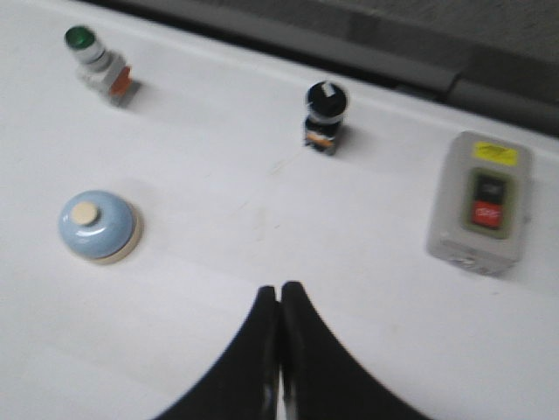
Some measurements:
Camera-to-surface at column 254, row 234 range? Reply in plain English.
The camera sees the surface at column 254, row 234 at a depth of 37.3 centimeters.

So which is further, the surface at column 438, row 282 or the surface at column 197, row 69? Reply in plain English.
Given the surface at column 438, row 282 and the surface at column 197, row 69, the farther one from the lens is the surface at column 197, row 69.

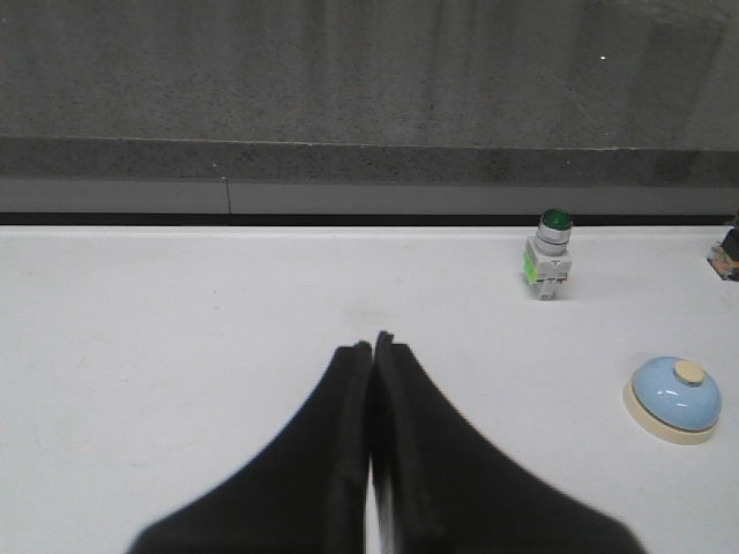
Camera-to-surface at column 367, row 309 range? Reply in plain English.
The camera sees the surface at column 367, row 309 at a depth of 49.2 centimeters.

So which is further, the surface at column 42, row 343 or the surface at column 490, row 465? Reply in plain English.
Given the surface at column 42, row 343 and the surface at column 490, row 465, the farther one from the lens is the surface at column 42, row 343.

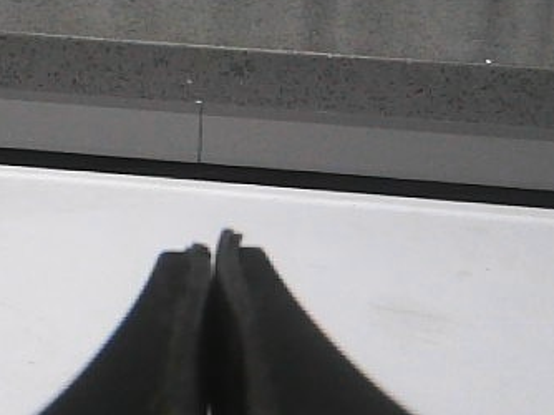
Camera-to-surface at column 121, row 394 range? Reply in plain English.
The camera sees the surface at column 121, row 394 at a depth of 8.2 centimeters.

So which is further, the surface at column 267, row 311 or the surface at column 43, row 93? Reply in plain English.
Given the surface at column 267, row 311 and the surface at column 43, row 93, the farther one from the lens is the surface at column 43, row 93.

